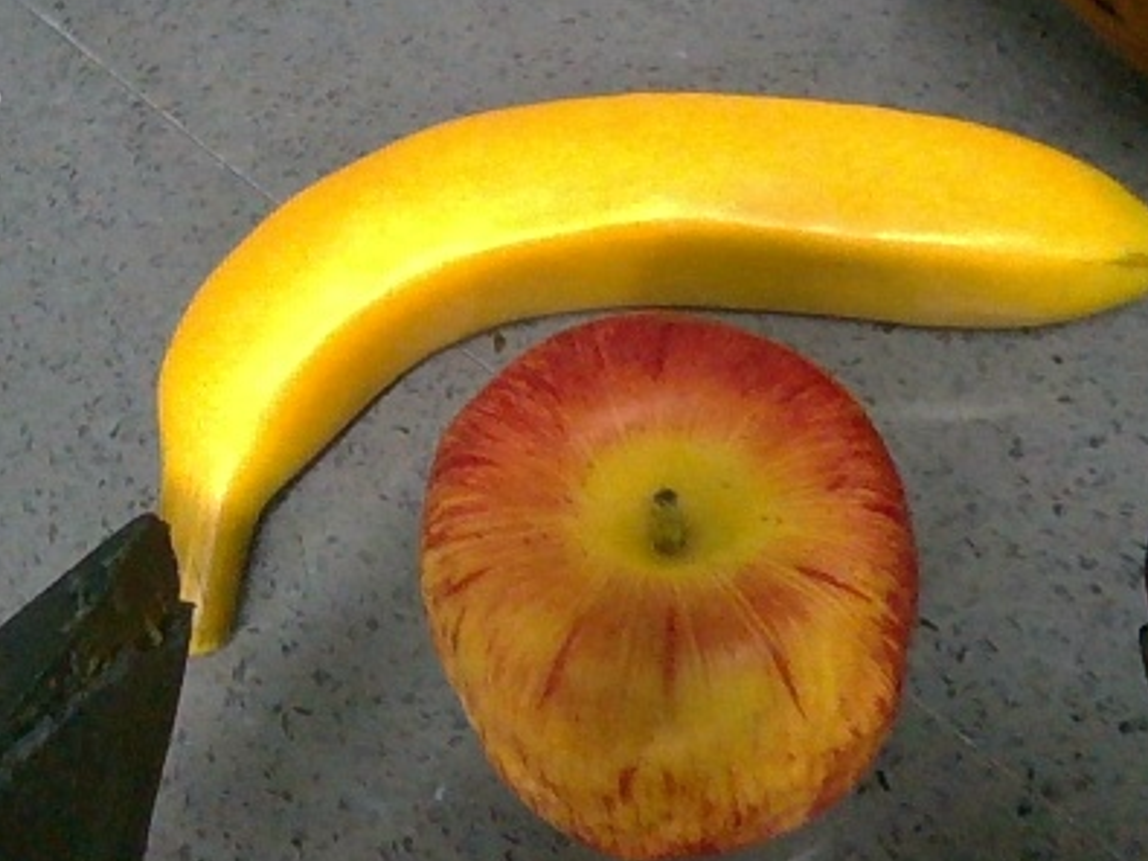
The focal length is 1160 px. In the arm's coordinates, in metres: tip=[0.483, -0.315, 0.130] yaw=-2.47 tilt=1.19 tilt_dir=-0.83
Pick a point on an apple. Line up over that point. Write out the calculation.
Apple: pixel (667, 574)
Spot straight below the gripper: (662, 674)
Gap right in the image: about 0.001 m
Gap up in the image: about 0.013 m
Image right, in the arm's axes = (cos(yaw), sin(yaw)) = (cos(-2.47), sin(-2.47)) = (-0.783, -0.622)
Image up, in the arm's axes = (-sin(yaw), cos(yaw)) = (0.622, -0.783)
Move = gap right * image right + gap up * image up = 0.001 * (-0.783, -0.622) + 0.013 * (0.622, -0.783) = (0.007, -0.011) m
New position = tip + move = (0.483, -0.315) + (0.007, -0.011) = (0.490, -0.326) m
Length of the move = sqrt(0.007^2 + (-0.011)^2) = 0.013 m
Lined up already (within 0.02 m)? 0.013 < 0.02, so yes
